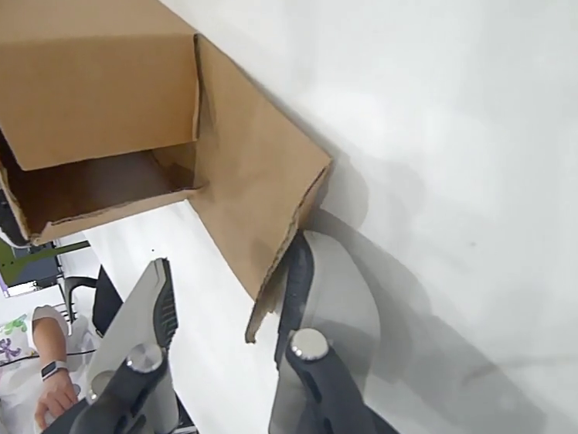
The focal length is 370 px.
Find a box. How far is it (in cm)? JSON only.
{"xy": [109, 112], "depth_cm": 13.0}
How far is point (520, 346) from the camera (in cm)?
7.2
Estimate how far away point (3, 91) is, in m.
0.109
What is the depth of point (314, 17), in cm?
9.0
